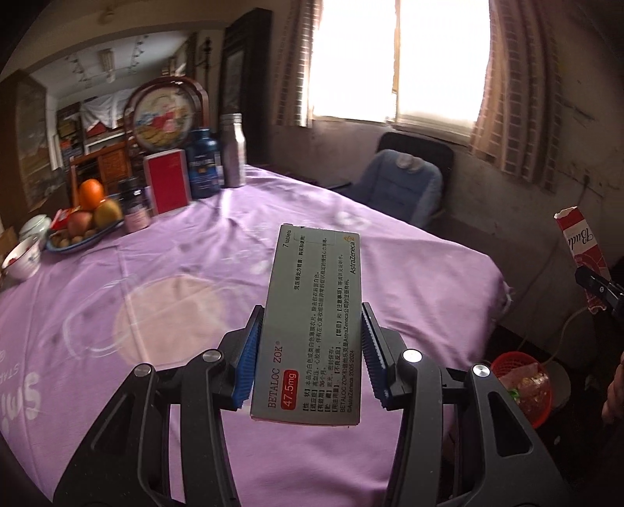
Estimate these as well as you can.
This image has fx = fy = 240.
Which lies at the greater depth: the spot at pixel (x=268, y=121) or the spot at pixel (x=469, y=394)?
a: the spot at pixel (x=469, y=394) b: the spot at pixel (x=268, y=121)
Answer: b
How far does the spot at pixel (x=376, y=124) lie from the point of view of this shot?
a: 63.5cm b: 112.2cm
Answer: b
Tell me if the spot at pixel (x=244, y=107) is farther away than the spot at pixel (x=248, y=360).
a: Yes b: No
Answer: a
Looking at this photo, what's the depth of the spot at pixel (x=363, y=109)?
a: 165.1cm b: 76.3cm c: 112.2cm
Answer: c
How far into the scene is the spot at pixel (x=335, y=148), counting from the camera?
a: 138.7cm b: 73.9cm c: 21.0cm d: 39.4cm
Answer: a
